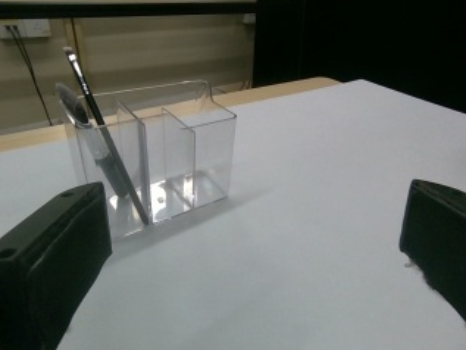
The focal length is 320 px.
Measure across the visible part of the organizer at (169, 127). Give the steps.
Real span ~ 11.4 cm
Edge pixels: (135, 89), (181, 213)
Span in pixels = sqrt((181 - 135)**2 + (213 - 89)**2) = 132 px
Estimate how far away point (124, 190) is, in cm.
23.8
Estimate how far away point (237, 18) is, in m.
1.75
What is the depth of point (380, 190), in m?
0.34
